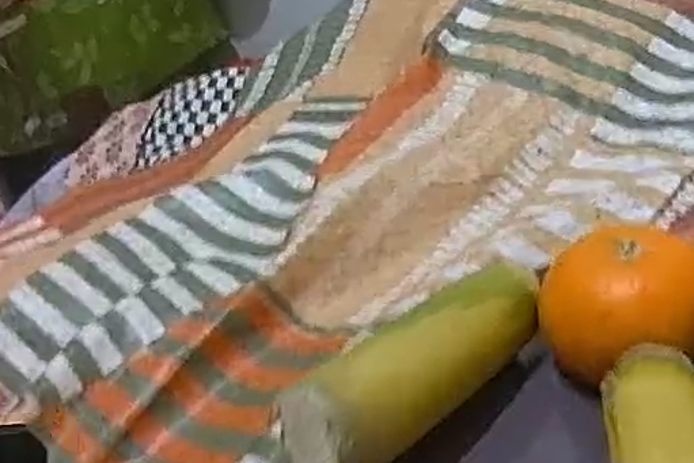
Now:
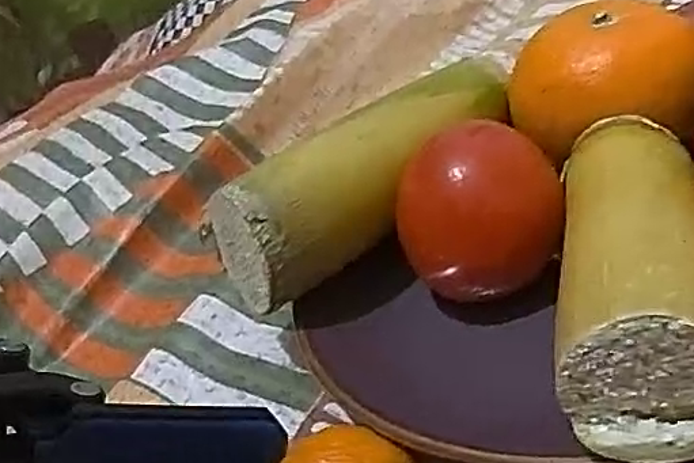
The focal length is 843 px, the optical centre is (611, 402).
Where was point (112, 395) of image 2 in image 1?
out of view
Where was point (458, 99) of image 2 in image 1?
[496, 307]
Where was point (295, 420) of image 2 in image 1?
out of view
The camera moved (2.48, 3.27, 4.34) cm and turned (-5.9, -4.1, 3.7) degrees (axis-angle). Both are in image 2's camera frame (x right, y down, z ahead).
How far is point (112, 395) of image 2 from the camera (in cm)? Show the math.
In image 1: out of view, so can't triangulate
Depth by eye ≈ 24.0 cm
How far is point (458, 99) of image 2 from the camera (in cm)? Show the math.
In image 1: (496, 307)
Lens distortion: too large to triangulate
Depth by eye ≈ 24.4 cm
